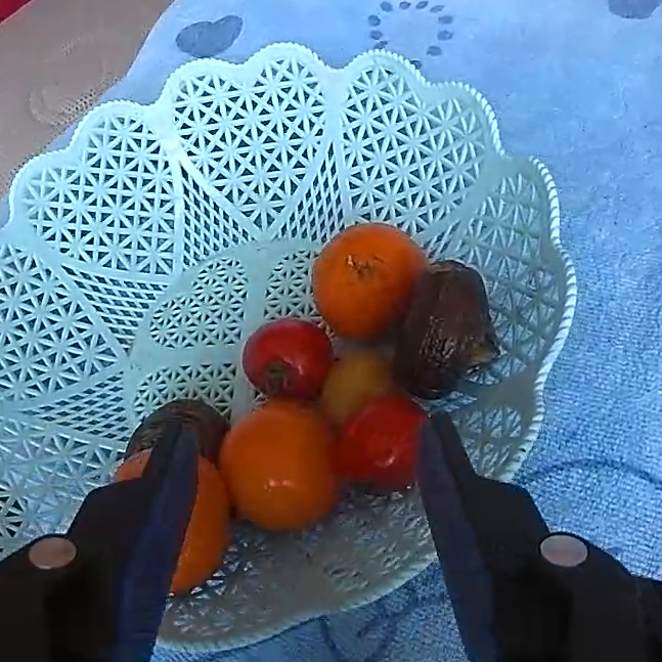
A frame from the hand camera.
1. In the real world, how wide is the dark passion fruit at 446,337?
2.8 centimeters
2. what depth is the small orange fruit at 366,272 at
19.6 centimeters
